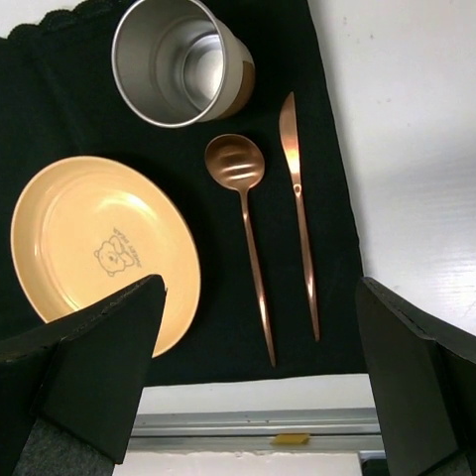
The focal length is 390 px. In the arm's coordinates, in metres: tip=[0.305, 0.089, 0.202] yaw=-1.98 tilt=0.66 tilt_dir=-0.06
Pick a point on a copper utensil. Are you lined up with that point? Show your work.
Copper utensil: pixel (235, 163)
Going straight down, the gripper lands at: (325, 203)
Error right in the picture ≈ -0.072 m
Error up in the picture ≈ 0.032 m
Picture right, in the arm's axes = (cos(yaw), sin(yaw)) = (cos(-1.98), sin(-1.98)) = (-0.398, -0.917)
Picture up, in the arm's axes = (-sin(yaw), cos(yaw)) = (0.917, -0.398)
Move = error right × picture right + error up × picture up = -0.072 × (-0.398, -0.917) + 0.032 × (0.917, -0.398) = (0.058, 0.053) m
Target = tip + move = (0.305, 0.089) + (0.058, 0.053) = (0.363, 0.142) m
Length of the move = √(0.058² + 0.053²) = 0.079 m
Lined up (within 0.02 m)? 0.079 ≥ 0.02, so no
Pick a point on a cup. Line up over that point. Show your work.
Cup: pixel (181, 68)
Going straight down, the gripper lands at: (325, 203)
Error right in the picture ≈ -0.114 m
Error up in the picture ≈ 0.105 m
Picture right, in the arm's axes = (cos(yaw), sin(yaw)) = (cos(-1.98), sin(-1.98)) = (-0.398, -0.917)
Picture up, in the arm's axes = (-sin(yaw), cos(yaw)) = (0.917, -0.398)
Move = error right × picture right + error up × picture up = -0.114 × (-0.398, -0.917) + 0.105 × (0.917, -0.398) = (0.142, 0.063) m
Target = tip + move = (0.305, 0.089) + (0.142, 0.063) = (0.447, 0.152) m
Length of the move = √(0.142² + 0.063²) = 0.155 m
Lined up to begin with (within 0.02 m)? 0.155 ≥ 0.02, so no
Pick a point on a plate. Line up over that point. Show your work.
Plate: pixel (96, 227)
Going straight down, the gripper lands at: (325, 203)
Error right in the picture ≈ -0.218 m
Error up in the picture ≈ -0.032 m
Picture right, in the arm's axes = (cos(yaw), sin(yaw)) = (cos(-1.98), sin(-1.98)) = (-0.398, -0.917)
Picture up, in the arm's axes = (-sin(yaw), cos(yaw)) = (0.917, -0.398)
Move = error right × picture right + error up × picture up = -0.218 × (-0.398, -0.917) + (-0.032) × (0.917, -0.398) = (0.057, 0.213) m
Target = tip + move = (0.305, 0.089) + (0.057, 0.213) = (0.362, 0.302) m
Length of the move = √(0.057² + 0.213²) = 0.220 m
Lined up to begin with (within 0.02 m)? 0.220 ≥ 0.02, so no
